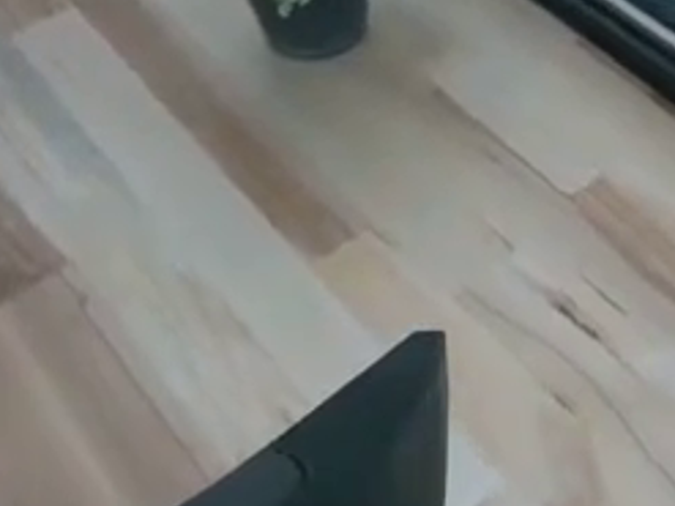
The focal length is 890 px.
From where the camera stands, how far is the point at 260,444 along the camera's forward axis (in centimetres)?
41.6

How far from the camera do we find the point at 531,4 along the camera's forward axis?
556mm

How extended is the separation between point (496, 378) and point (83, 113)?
0.294 metres

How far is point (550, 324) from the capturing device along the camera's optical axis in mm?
428

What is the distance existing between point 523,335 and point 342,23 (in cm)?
22.4

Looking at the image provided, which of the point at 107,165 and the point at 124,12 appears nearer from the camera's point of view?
the point at 107,165

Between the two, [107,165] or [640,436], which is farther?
[107,165]

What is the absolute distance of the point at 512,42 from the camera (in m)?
0.539

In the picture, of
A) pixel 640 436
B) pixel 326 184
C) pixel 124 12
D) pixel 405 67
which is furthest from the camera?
pixel 124 12

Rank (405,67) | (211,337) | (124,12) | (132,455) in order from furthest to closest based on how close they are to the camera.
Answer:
(124,12) > (405,67) > (211,337) > (132,455)

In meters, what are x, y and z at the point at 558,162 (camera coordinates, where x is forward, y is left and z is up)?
(0.482, -0.123, 0.050)

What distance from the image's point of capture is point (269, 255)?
0.473 m

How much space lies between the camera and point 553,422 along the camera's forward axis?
400 millimetres

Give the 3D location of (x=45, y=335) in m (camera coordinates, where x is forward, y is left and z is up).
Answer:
(0.465, 0.139, -0.039)

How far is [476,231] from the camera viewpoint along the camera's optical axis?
464 mm

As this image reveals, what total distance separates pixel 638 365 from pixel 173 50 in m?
0.341

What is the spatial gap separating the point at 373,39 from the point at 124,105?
0.502 feet

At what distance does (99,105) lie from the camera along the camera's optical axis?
1.803 ft

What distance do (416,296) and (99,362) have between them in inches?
6.08

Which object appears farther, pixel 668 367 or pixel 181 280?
pixel 181 280

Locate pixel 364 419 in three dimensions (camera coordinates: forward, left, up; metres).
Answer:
(0.081, -0.003, -0.015)

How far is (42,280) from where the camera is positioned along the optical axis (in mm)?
484

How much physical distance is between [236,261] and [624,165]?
21.5 cm
